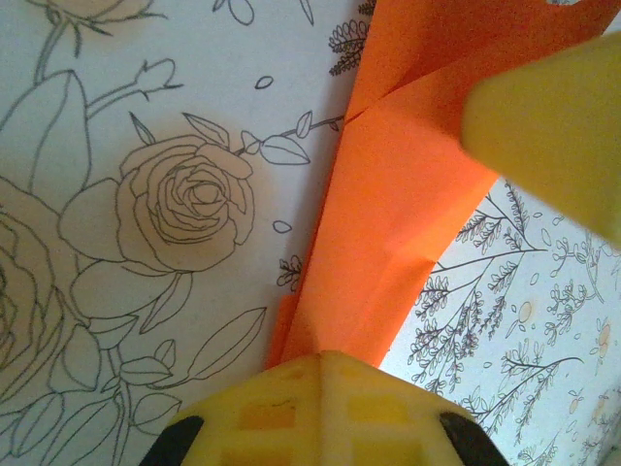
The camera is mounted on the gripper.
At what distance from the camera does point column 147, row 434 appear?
0.074 m

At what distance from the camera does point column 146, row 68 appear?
0.064 m

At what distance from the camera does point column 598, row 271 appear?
0.185 m

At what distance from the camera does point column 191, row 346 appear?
0.076 m

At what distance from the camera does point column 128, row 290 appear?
0.068 m

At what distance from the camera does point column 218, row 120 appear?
0.072 m

